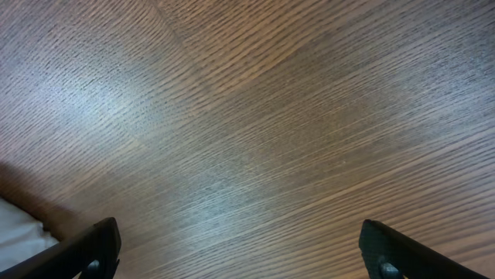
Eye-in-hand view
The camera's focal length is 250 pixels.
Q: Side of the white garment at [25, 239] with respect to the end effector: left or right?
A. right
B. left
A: B. left
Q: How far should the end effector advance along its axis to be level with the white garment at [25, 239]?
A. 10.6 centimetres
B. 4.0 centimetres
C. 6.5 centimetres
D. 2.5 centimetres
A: A. 10.6 centimetres
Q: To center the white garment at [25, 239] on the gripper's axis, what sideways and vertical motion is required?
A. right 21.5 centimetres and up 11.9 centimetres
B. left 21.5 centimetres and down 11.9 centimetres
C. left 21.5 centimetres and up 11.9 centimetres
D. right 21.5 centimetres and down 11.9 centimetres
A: B. left 21.5 centimetres and down 11.9 centimetres
